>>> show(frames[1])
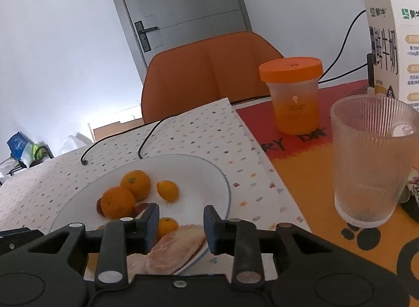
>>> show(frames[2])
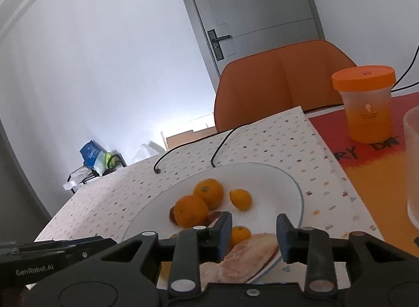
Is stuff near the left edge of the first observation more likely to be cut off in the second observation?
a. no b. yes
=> a.
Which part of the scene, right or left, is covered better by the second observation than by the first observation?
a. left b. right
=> a.
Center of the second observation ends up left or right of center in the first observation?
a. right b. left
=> b.
